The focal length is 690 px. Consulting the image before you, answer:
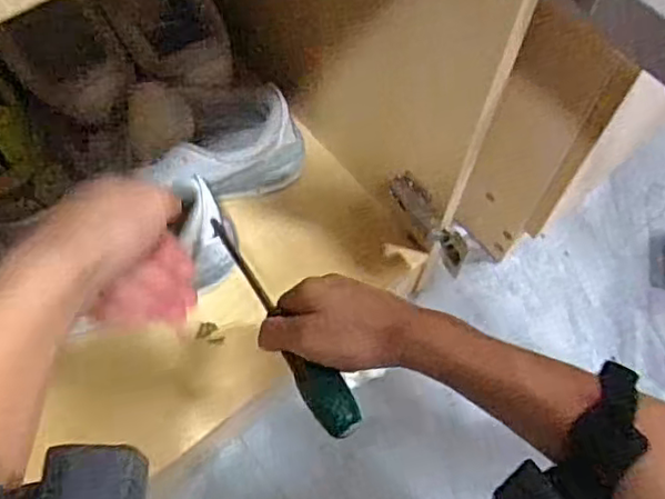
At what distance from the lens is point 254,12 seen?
646mm

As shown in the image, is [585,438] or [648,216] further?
[648,216]

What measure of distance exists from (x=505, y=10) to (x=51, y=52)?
0.41 metres

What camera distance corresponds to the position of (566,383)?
0.40 m

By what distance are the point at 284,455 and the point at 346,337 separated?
0.887 feet

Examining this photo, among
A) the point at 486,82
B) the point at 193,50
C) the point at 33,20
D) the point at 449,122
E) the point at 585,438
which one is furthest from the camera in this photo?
the point at 193,50

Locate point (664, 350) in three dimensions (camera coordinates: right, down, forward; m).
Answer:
(0.355, 0.107, 0.734)

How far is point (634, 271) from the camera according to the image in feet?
2.53

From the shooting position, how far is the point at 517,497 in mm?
396

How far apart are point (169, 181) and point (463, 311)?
13.80 inches

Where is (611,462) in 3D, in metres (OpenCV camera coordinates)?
(0.147, 0.111, 0.369)

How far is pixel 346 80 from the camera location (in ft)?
2.02

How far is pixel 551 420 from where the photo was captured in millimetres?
388

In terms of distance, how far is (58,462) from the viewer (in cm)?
25.3

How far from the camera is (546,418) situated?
0.39m

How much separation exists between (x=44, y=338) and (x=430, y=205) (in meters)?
0.38

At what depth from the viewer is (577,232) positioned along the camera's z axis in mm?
788

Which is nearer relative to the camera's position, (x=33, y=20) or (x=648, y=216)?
(x=33, y=20)

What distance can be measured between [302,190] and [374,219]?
0.08m

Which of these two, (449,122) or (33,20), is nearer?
(449,122)

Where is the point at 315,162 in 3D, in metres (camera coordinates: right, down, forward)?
(-0.016, -0.087, 0.681)

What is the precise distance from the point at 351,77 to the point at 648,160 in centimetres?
44.2

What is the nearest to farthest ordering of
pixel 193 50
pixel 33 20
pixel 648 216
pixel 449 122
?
pixel 449 122 < pixel 33 20 < pixel 193 50 < pixel 648 216
